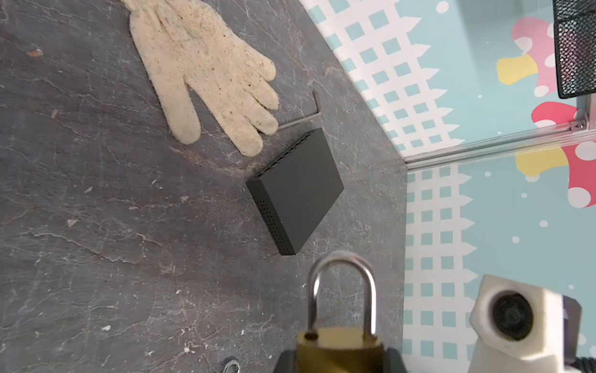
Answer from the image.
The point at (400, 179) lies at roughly 80.5 centimeters from the camera.
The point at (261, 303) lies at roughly 37.4 centimeters from the camera.
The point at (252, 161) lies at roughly 39.3 centimeters from the camera.
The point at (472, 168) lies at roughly 79.3 centimeters from the camera.
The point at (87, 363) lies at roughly 24.1 centimeters from the camera.
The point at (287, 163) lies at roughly 40.6 centimeters from the camera.
